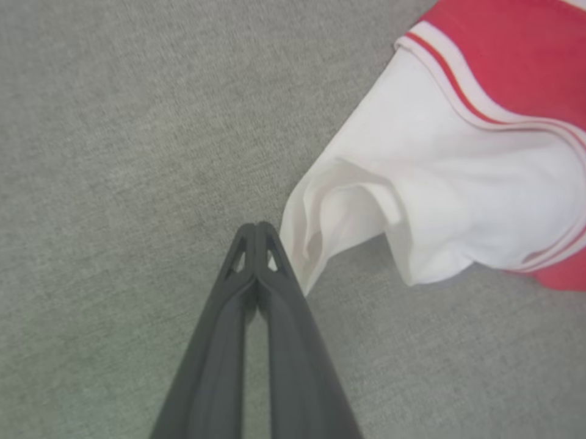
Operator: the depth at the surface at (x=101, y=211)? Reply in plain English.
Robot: Seen from the camera, the surface at (x=101, y=211) lies at a depth of 0.121 metres.
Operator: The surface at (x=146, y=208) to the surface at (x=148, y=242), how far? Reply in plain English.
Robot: The Euclidean distance from the surface at (x=146, y=208) to the surface at (x=148, y=242) measures 0.015 metres.
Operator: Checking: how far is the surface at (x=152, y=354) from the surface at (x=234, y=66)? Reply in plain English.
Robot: Straight-line distance, the surface at (x=152, y=354) to the surface at (x=234, y=66): 0.132 metres.
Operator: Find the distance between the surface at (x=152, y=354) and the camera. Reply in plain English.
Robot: From the lens, the surface at (x=152, y=354) is about 0.119 metres away.
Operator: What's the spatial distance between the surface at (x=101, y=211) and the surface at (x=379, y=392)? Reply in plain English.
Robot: The vector from the surface at (x=101, y=211) to the surface at (x=379, y=392) has a length of 0.143 metres.
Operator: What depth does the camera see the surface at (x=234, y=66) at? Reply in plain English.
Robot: Seen from the camera, the surface at (x=234, y=66) lies at a depth of 0.136 metres.
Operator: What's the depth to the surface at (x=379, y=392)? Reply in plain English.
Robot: The camera is separated from the surface at (x=379, y=392) by 0.131 metres.
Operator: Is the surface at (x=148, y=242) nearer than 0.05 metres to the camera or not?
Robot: nope
